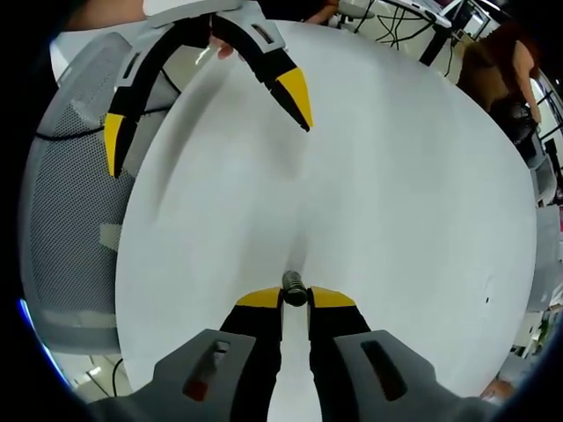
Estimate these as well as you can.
The camera sees point [235, 67] at a depth of 0.213m.
The distance of point [351, 192] from point [235, 67] is about 0.244m.
Measured from the camera, point [320, 108] is 0.198m away.
The vector from point [201, 261] to point [243, 191] has a length of 0.080m.
The estimated distance from point [154, 173] to point [156, 237] is 0.075m.
